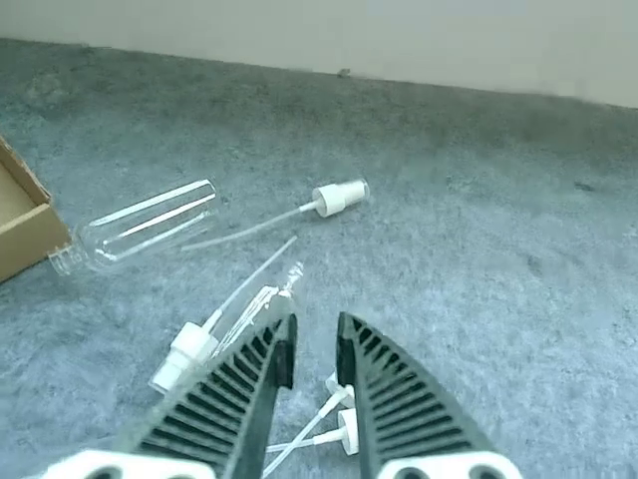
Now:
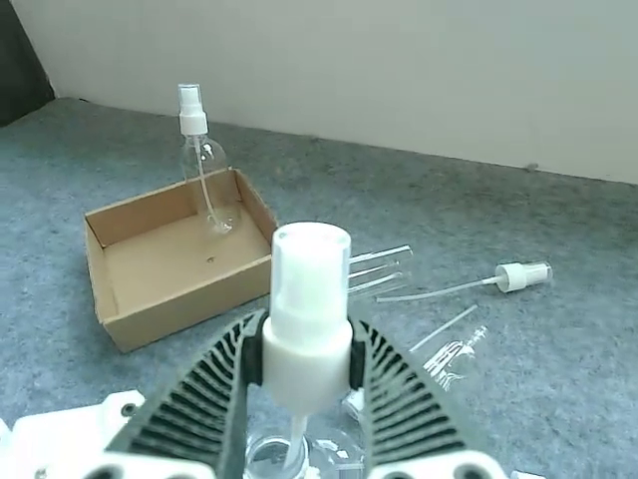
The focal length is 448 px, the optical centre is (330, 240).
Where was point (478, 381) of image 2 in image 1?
[302, 320]
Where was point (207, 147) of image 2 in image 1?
out of view
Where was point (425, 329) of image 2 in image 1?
[241, 274]
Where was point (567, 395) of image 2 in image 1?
[390, 315]
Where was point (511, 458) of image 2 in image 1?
[340, 395]
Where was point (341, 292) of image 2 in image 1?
moved
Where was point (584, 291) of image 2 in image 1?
[400, 203]
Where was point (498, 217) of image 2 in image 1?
[313, 131]
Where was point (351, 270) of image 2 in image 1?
[147, 217]
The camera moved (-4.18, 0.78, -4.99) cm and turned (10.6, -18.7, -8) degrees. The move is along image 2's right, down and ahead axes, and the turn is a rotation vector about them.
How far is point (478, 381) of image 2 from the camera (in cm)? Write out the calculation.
Match in image 1: (302, 320)
Lens distortion: small
Corrected for the turn = (302, 320) rotated by (-10.6, 18.7, 8) degrees = (435, 419)
Disparity in x = 435 - 478 = -43 px
Pixels from centre = 435 - 330 = 105 px
Depth = (focal length * move right - pixels from centre * move ahead) / disparity = (448 * (-4.18) - 105 * (-4.99)) / (-43) = (-1872.64 - (-523.95)) / (-43) = -1348.69 / (-43) = 31.4 cm
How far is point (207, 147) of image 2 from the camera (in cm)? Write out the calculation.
Match in image 1: out of view, so can't triangulate
Depth by eye ~ 40.1 cm
